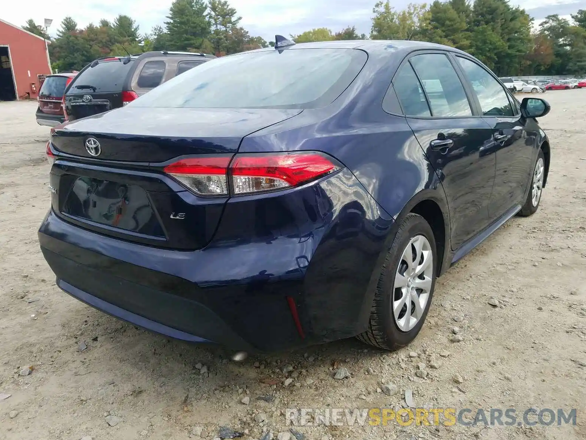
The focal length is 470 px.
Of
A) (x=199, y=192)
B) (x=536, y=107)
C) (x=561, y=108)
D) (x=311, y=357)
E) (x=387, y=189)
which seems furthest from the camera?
(x=561, y=108)

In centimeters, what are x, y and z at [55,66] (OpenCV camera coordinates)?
(-3009, -1949, 5948)

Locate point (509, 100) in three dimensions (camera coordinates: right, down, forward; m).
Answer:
(1.81, -1.00, 3.93)

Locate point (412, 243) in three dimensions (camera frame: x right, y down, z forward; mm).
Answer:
(623, 123, 2435)

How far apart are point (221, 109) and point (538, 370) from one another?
204 cm

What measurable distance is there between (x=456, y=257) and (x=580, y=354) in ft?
2.78

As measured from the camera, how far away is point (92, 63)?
786 cm

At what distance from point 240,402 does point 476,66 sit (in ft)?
9.64

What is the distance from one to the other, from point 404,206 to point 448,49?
1.65 m

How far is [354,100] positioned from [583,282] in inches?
89.4

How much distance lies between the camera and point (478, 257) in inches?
151

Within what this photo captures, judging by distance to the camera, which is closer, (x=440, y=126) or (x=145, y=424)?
(x=145, y=424)

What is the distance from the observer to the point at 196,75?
3.00 metres

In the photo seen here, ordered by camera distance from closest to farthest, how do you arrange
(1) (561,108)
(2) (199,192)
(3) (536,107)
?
1. (2) (199,192)
2. (3) (536,107)
3. (1) (561,108)

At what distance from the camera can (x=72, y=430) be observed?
2.04m

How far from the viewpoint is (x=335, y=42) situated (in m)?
2.94

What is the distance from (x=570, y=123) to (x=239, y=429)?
14.8m

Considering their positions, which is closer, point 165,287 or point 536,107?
point 165,287

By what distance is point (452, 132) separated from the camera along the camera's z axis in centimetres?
277

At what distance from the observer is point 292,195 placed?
1815 millimetres

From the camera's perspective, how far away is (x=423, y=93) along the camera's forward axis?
8.98ft

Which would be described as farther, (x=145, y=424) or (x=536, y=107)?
(x=536, y=107)

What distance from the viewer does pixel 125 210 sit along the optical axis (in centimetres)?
203
